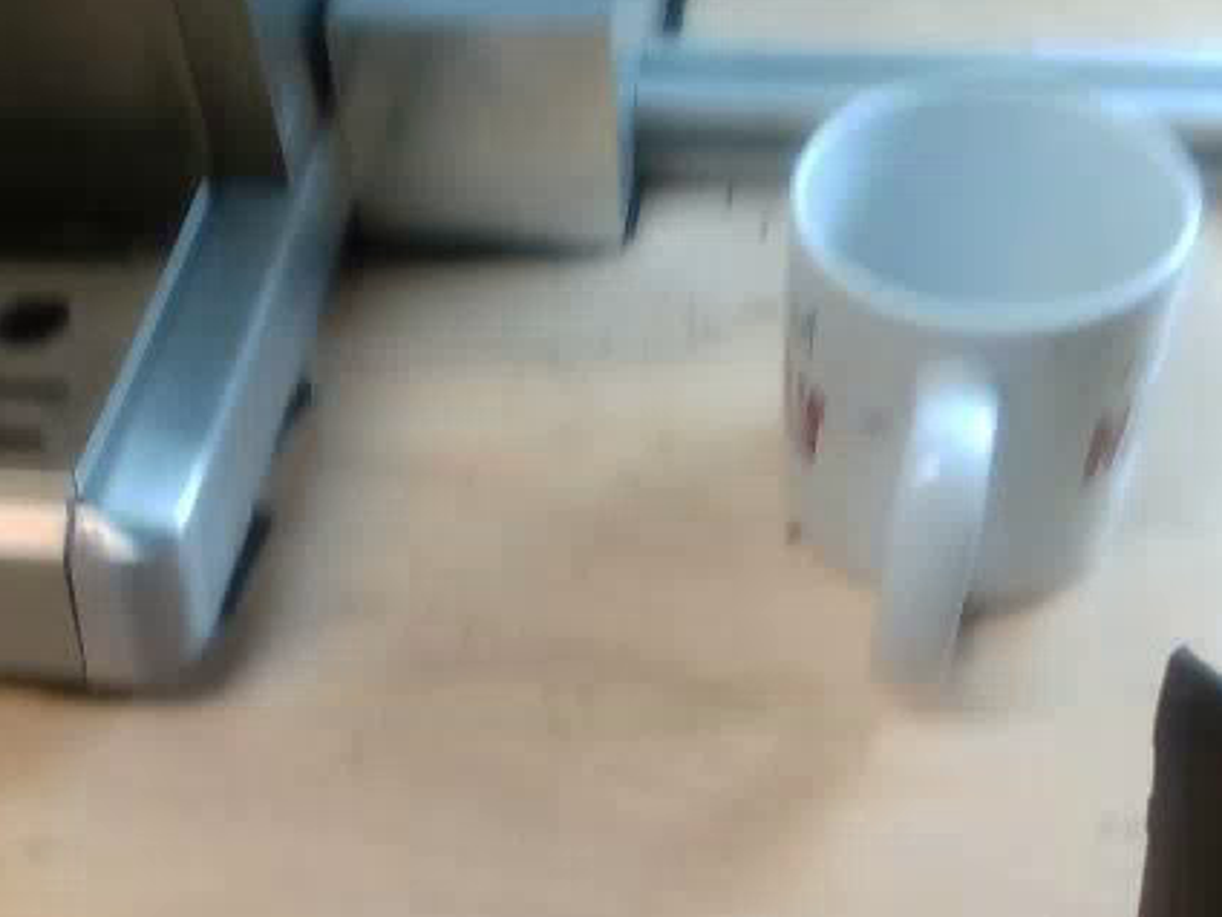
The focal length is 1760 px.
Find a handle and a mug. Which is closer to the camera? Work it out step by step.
Handle: at (938, 508), depth ≈ 33.7 cm
Mug: at (989, 240), depth ≈ 42.0 cm
Compare the depths: 33.7 < 42.0
Answer: handle
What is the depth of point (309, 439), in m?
0.470
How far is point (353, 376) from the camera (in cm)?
48.6
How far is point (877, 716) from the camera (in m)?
0.391
